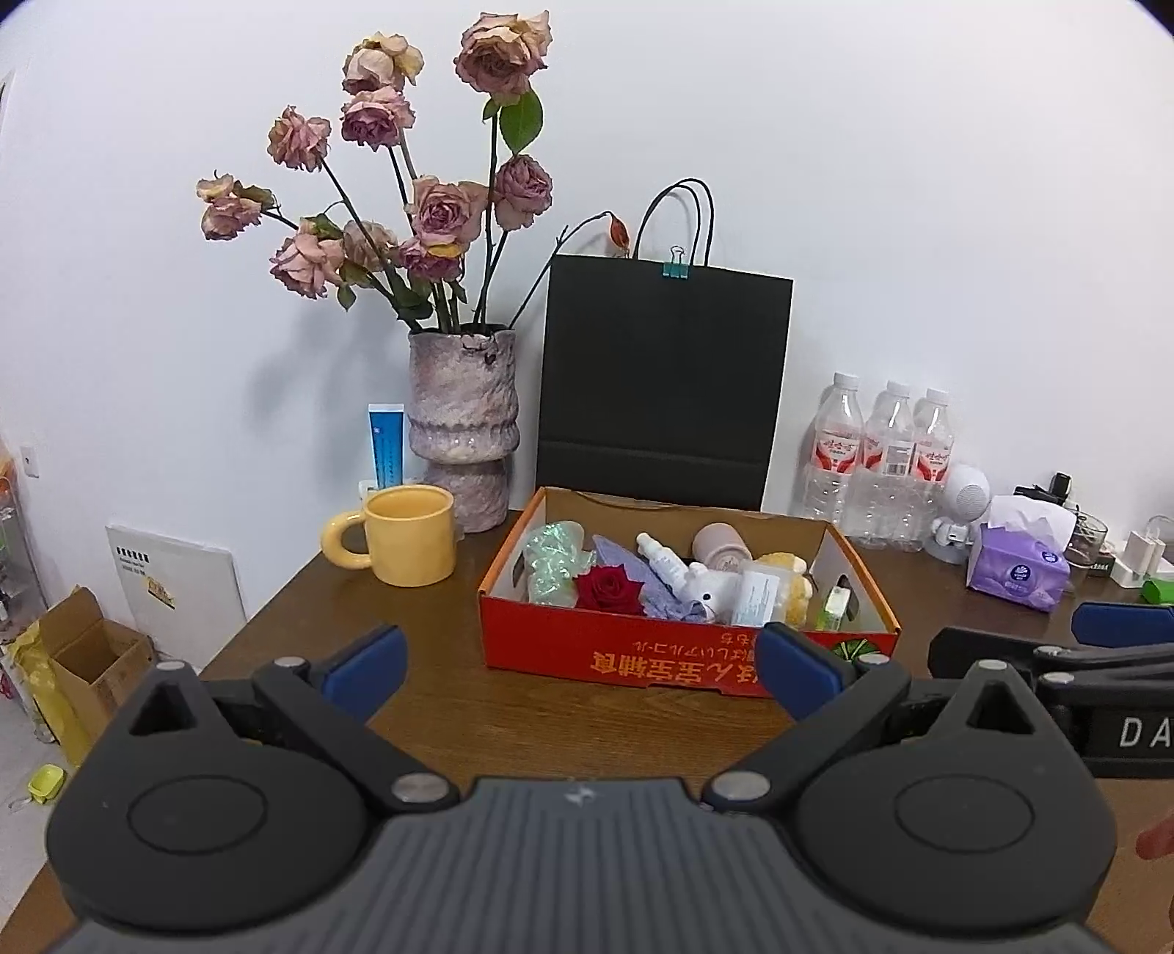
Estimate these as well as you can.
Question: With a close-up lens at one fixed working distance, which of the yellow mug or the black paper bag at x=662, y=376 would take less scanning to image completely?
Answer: The yellow mug

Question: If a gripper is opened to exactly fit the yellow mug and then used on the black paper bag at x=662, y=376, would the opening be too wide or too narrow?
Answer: Too narrow

